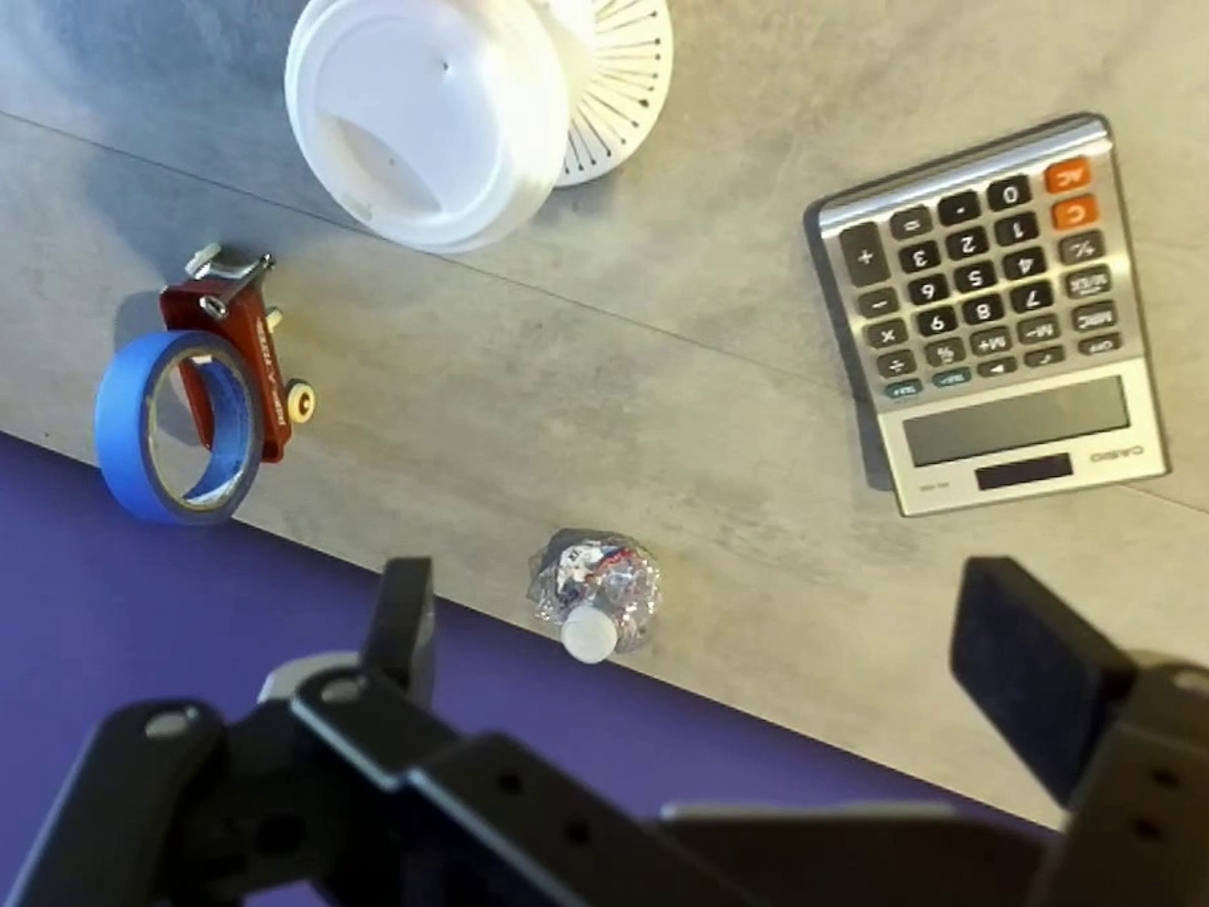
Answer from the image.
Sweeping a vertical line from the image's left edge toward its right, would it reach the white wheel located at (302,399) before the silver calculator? yes
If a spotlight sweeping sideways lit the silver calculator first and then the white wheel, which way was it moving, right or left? left
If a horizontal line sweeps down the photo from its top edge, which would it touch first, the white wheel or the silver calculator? the silver calculator
